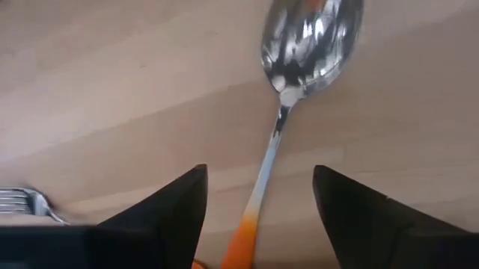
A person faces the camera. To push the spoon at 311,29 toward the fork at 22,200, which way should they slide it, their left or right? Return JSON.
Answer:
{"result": "right"}
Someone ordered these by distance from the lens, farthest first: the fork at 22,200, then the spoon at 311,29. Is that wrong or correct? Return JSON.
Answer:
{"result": "correct"}
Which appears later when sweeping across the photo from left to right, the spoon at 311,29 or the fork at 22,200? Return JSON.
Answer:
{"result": "the spoon"}
